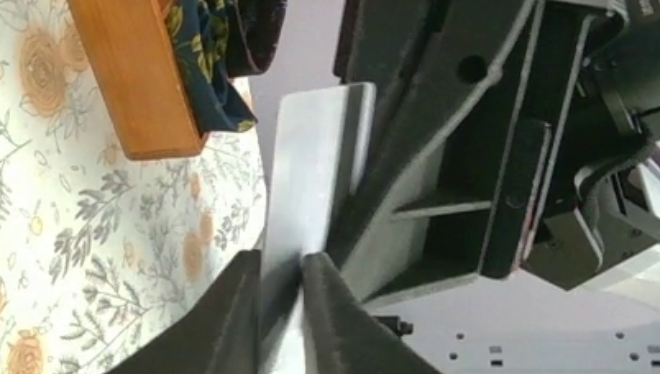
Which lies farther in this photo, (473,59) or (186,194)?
(186,194)

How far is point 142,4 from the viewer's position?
0.374m

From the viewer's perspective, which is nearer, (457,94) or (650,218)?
(457,94)

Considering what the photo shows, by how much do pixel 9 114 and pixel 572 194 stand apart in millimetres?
255

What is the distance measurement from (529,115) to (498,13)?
3.9 cm

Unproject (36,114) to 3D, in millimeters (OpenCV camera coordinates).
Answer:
(-146, -36, 341)

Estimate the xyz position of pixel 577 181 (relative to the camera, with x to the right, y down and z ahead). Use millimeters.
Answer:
(106, -3, 309)

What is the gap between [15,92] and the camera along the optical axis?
0.324m

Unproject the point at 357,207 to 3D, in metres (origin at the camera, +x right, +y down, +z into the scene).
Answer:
(0.006, 0.005, 0.169)

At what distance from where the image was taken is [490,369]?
1.654 ft

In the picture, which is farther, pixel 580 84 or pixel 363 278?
pixel 580 84

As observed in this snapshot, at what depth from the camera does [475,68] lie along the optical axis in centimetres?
19.3

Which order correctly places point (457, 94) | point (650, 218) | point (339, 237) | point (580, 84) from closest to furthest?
point (339, 237), point (457, 94), point (580, 84), point (650, 218)

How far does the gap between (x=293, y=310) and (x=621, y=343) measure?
0.414 metres

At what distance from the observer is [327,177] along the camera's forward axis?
0.152m

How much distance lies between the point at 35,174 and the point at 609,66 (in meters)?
0.260

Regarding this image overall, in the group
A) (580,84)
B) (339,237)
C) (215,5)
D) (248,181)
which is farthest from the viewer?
(248,181)

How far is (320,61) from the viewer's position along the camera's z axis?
767mm

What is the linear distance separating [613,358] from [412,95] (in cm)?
37.5

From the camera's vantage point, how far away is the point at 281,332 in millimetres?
144

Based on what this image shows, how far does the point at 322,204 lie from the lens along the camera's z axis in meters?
0.152

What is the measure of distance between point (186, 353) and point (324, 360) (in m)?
0.017

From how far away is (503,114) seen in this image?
0.207 metres
